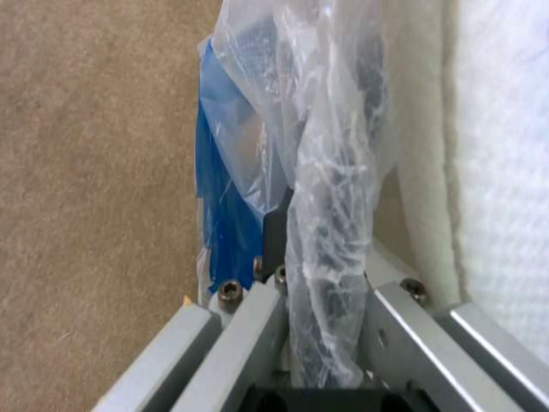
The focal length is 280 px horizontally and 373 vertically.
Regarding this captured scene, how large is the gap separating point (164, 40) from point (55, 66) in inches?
6.61

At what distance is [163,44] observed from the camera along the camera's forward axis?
0.490 metres

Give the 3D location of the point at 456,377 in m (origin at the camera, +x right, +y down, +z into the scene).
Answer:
(0.042, 0.029, 0.064)

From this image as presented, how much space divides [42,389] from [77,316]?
0.221 feet

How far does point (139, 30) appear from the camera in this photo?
48.1 cm

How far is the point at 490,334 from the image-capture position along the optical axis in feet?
0.241

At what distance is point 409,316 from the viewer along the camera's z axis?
7.9cm

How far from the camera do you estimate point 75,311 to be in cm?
35.5

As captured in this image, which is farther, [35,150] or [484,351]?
[35,150]

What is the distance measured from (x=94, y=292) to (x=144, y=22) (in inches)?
13.86

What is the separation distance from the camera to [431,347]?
0.070m

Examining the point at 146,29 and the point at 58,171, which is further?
the point at 146,29

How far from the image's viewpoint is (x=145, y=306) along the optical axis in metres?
0.383

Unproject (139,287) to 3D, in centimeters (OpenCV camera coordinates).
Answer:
(-18.7, 8.3, 38.6)

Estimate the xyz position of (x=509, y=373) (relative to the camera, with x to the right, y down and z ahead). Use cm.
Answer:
(5.7, 3.0, 6.7)

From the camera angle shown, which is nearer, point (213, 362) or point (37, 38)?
point (213, 362)

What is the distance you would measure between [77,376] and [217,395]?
38.4 cm

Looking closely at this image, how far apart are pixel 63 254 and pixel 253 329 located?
0.398 metres

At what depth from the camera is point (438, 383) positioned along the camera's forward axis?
0.217 feet

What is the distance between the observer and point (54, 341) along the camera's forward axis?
34.1 cm

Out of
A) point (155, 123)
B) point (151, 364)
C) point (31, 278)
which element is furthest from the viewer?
point (155, 123)

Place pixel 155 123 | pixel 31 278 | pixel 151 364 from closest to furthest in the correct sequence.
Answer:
pixel 151 364 → pixel 31 278 → pixel 155 123

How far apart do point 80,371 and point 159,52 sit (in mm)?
385
